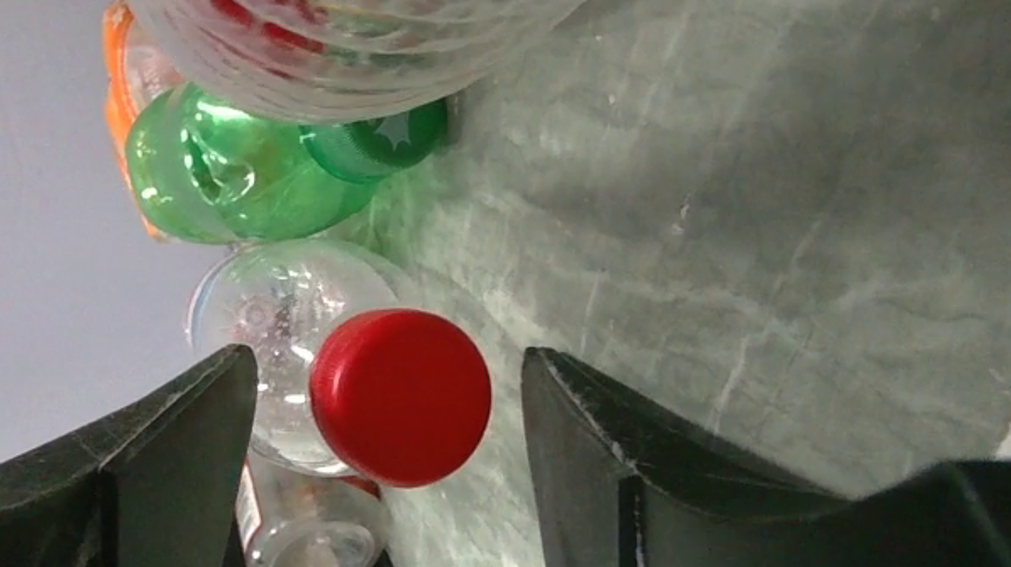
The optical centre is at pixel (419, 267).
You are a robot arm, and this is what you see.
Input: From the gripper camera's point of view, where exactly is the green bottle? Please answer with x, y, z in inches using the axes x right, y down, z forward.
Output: -1.9, -1.0, 7.9
